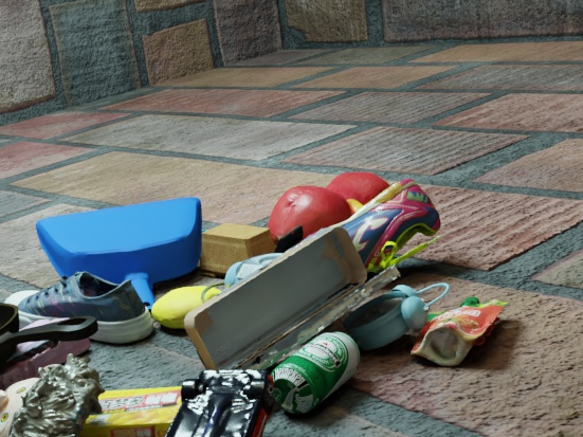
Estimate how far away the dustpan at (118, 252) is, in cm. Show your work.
Opposite edges: (39, 244), (201, 221)
Actual size across the line of sight ≈ 22.4 cm
Size in the image = √((201 − 39)² + (244 − 221)²) = 164 px
Focal length ≈ 970 px
Distance = focal length × actual size / size in the image = 970 × 22.4 / 164 = 132.5 cm
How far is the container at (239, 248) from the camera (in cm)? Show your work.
Opposite edges: (199, 265), (269, 232)
Actual size across the line of sight ≈ 10.7 cm
Size in the image = √((269 − 199)² + (265 − 232)²) = 77 px
Distance = focal length × actual size / size in the image = 970 × 10.7 / 77 = 134.8 cm
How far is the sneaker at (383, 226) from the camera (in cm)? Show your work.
Opposite edges: (356, 250), (432, 201)
Actual size across the line of sight ≈ 11.3 cm
Size in the image = √((432 − 356)² + (250 − 201)²) = 90 px
Distance = focal length × actual size / size in the image = 970 × 11.3 / 90 = 121.8 cm
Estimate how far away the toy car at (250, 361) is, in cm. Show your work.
Opposite edges: (196, 353), (280, 360)
Actual size across the line of sight ≈ 9.3 cm
Size in the image = √((280 − 196)² + (360 − 353)²) = 84 px
Distance = focal length × actual size / size in the image = 970 × 9.3 / 84 = 107.4 cm
